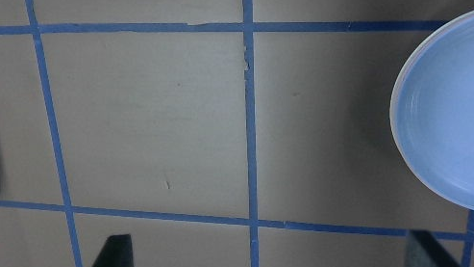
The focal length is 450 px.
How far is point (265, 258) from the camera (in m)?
0.550
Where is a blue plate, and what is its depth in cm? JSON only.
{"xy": [462, 112], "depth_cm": 43.9}
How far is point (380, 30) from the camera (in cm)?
43.4
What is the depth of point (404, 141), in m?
0.439
